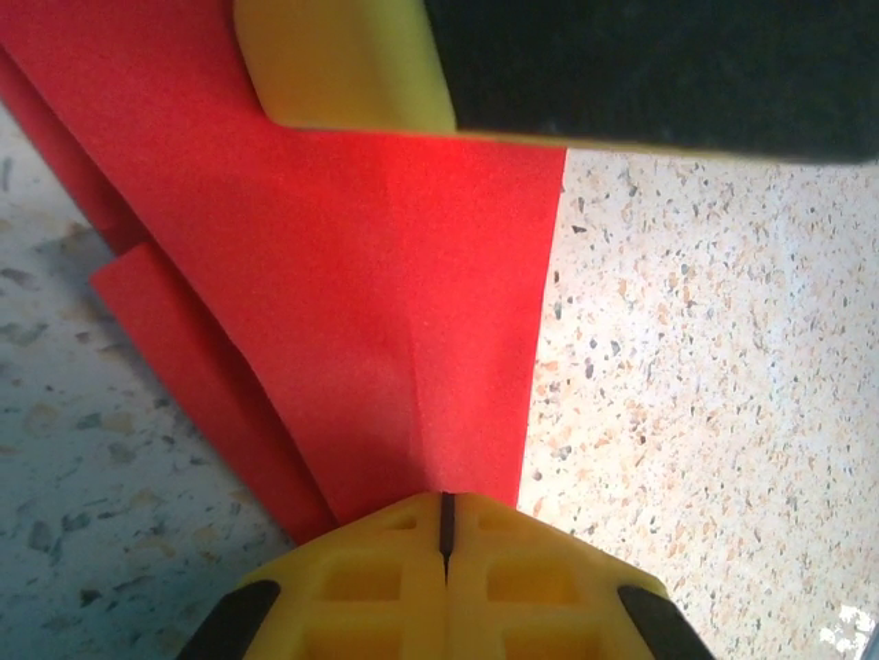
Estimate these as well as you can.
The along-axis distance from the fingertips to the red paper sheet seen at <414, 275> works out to 15 millimetres.
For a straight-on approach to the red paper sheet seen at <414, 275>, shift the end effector 6 millimetres left and 41 millimetres up.
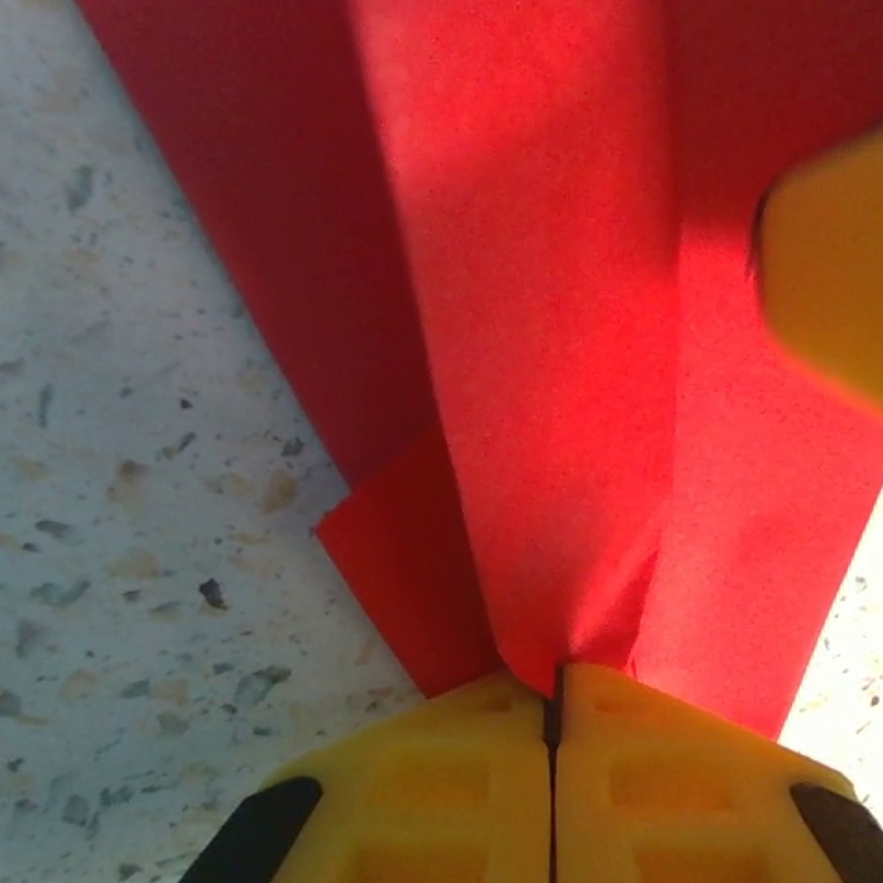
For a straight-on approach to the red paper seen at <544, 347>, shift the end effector 1 millimetre left and 48 millimetres up.
